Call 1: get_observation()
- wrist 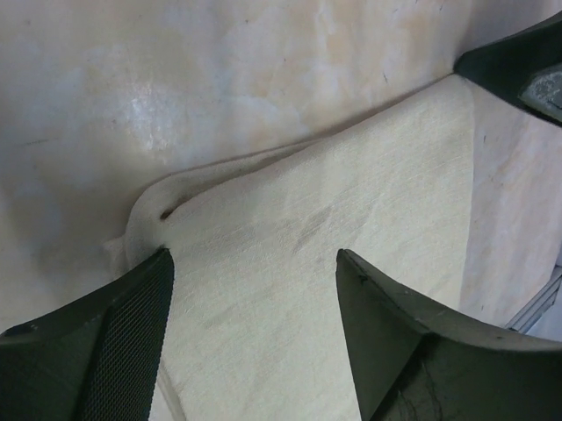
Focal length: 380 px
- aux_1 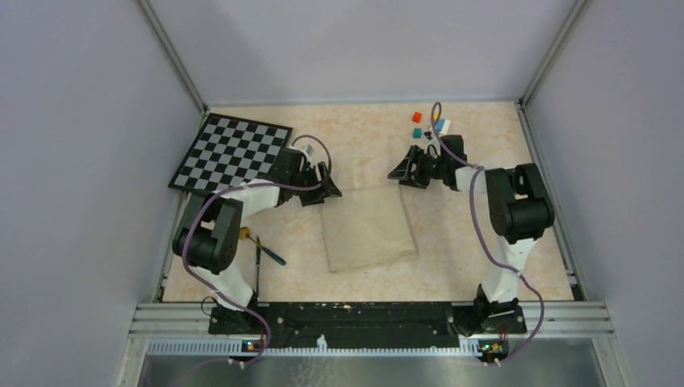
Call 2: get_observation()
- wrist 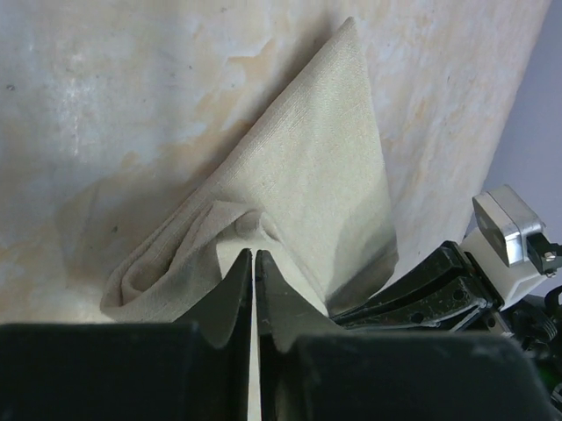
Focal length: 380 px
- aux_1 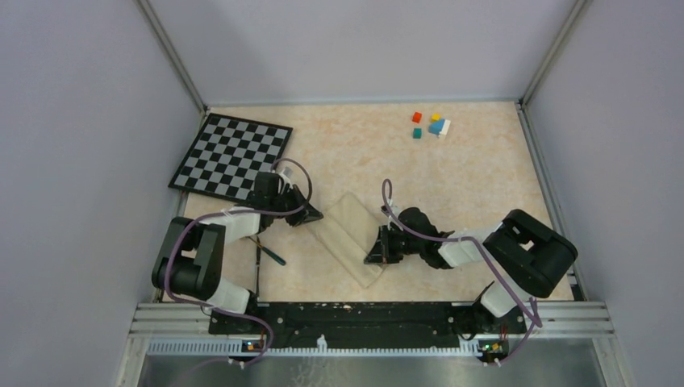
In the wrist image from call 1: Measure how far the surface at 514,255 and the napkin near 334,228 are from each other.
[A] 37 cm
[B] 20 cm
A
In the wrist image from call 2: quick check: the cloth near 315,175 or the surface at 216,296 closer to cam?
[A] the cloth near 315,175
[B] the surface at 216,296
B
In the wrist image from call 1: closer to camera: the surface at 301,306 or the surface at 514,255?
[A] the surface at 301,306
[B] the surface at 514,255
A
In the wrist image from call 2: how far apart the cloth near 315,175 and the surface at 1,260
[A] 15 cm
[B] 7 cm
A
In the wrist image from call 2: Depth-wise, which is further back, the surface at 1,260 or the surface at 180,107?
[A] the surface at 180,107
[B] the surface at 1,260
A
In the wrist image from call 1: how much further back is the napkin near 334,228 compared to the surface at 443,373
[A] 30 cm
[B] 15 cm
B
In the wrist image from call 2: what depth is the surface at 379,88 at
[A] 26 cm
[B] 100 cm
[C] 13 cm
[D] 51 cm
A
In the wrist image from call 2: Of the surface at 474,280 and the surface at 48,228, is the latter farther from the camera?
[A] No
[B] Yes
A
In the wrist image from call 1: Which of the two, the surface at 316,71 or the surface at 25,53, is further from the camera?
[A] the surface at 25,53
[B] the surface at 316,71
B
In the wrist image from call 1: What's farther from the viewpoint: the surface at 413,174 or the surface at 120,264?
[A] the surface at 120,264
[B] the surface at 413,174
B
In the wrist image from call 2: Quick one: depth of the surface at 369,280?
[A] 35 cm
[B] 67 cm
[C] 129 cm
A
